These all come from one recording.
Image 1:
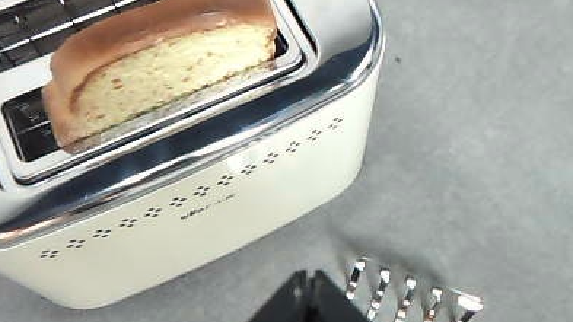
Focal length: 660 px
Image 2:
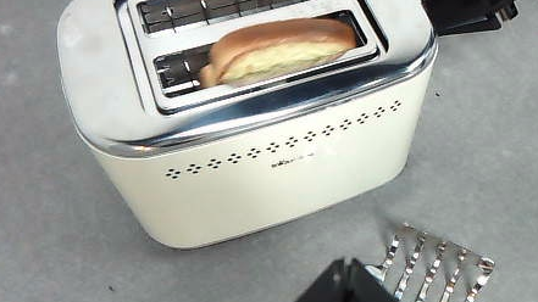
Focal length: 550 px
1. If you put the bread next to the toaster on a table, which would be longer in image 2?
the toaster
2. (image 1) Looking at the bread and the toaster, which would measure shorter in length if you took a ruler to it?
the bread
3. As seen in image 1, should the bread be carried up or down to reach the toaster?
down
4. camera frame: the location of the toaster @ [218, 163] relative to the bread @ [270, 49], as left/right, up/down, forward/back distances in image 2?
1.4 in to the left; 2.8 in down; 0.6 in forward
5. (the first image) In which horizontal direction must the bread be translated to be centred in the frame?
right
